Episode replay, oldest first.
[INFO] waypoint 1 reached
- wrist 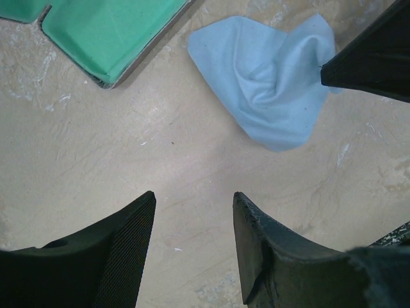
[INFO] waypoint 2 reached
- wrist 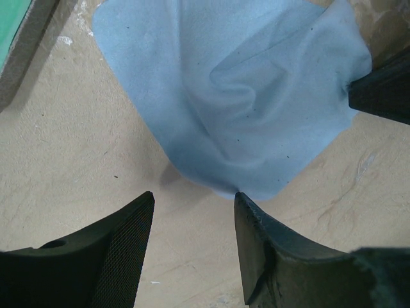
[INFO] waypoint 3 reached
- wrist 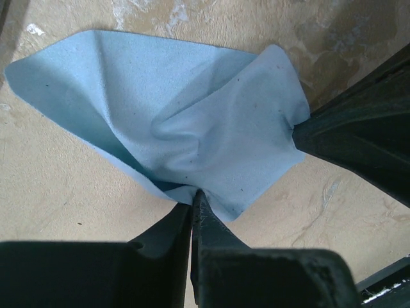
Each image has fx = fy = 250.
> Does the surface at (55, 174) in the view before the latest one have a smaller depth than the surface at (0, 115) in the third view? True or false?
false
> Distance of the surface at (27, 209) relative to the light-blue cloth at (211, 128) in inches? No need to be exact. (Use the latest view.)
5 inches
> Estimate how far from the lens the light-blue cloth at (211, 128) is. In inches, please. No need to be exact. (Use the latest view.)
5 inches
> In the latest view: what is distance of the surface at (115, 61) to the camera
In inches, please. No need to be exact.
4 inches
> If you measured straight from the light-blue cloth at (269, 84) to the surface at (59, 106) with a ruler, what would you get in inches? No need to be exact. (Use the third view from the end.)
7 inches
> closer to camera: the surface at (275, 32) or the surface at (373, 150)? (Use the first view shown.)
the surface at (275, 32)
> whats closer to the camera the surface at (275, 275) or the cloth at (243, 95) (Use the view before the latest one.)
the surface at (275, 275)
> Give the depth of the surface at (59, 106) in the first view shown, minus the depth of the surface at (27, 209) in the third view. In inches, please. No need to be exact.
3 inches
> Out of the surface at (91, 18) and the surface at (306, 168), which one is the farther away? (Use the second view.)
the surface at (306, 168)
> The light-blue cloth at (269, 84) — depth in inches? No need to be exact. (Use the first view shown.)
8 inches
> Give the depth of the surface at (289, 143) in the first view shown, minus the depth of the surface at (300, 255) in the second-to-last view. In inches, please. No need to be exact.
6 inches
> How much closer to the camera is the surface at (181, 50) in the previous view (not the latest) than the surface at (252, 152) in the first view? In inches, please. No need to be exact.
5 inches
